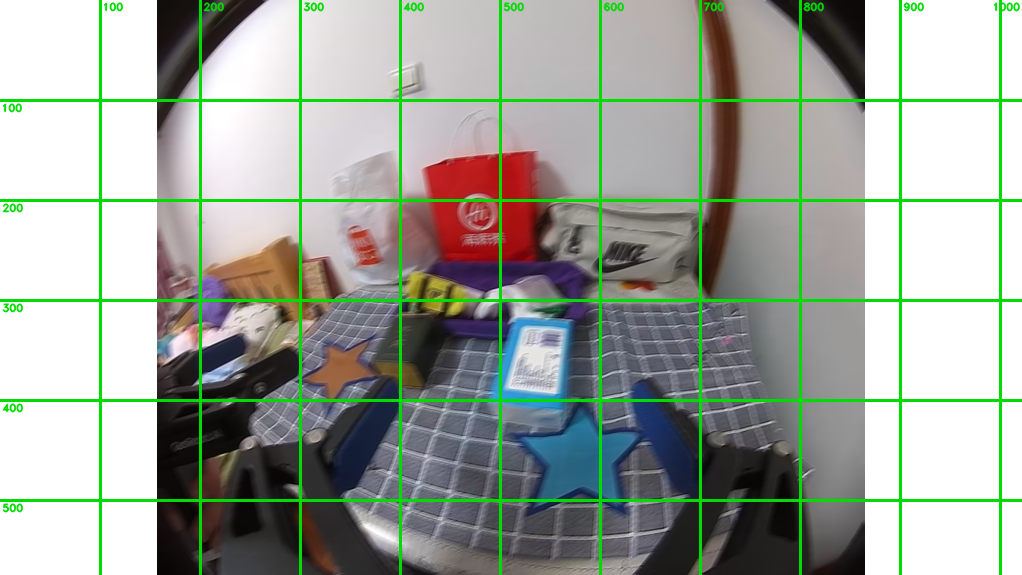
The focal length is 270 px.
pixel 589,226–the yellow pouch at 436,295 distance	13.5 inches.
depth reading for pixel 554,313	18.5 inches.
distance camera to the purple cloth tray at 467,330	18.2 inches.
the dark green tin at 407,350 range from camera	14.8 inches.
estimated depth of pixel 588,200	21.3 inches.
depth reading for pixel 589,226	21.7 inches.
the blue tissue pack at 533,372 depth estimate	13.3 inches.
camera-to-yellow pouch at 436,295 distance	18.6 inches.
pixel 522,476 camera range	10.8 inches.
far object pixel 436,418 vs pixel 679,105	Pixel 679,105.
